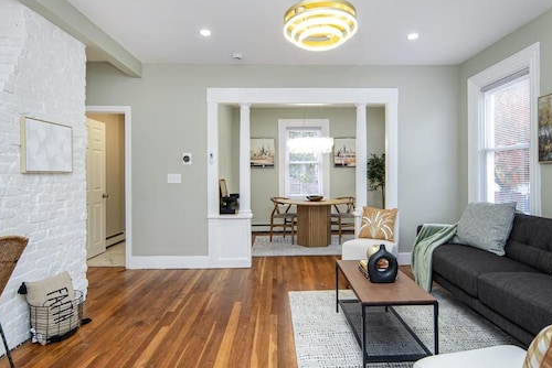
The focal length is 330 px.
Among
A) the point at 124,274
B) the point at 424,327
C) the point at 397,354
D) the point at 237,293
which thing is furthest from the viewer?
the point at 124,274

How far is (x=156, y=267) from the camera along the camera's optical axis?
4.40 m

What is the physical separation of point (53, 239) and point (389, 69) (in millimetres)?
4219

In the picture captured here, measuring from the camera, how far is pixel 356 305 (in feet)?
9.43

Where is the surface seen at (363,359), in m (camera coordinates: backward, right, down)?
(-1.90, 0.52, 1.04)

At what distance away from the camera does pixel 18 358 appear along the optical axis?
2.28 m

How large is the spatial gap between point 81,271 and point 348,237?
4436mm

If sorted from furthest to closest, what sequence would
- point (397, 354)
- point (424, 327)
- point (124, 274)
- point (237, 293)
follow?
1. point (124, 274)
2. point (237, 293)
3. point (424, 327)
4. point (397, 354)

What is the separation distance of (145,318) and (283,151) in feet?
16.0

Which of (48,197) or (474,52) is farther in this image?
(474,52)

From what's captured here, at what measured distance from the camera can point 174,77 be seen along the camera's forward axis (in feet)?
14.5

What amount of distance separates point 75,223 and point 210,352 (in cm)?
179

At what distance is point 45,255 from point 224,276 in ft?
6.11

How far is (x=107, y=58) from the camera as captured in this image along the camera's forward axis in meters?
3.67

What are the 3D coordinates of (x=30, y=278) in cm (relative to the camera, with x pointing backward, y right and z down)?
(-258, -185, 72)

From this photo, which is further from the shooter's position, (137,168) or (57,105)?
(137,168)

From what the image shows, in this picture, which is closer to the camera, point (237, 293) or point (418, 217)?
point (237, 293)

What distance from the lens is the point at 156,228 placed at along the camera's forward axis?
442cm

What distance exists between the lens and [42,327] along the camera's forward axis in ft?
8.10

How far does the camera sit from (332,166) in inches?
282

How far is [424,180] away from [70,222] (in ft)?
13.5

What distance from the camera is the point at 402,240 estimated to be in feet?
14.5

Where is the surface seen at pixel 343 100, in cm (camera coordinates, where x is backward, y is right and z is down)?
(-440, 92, -111)
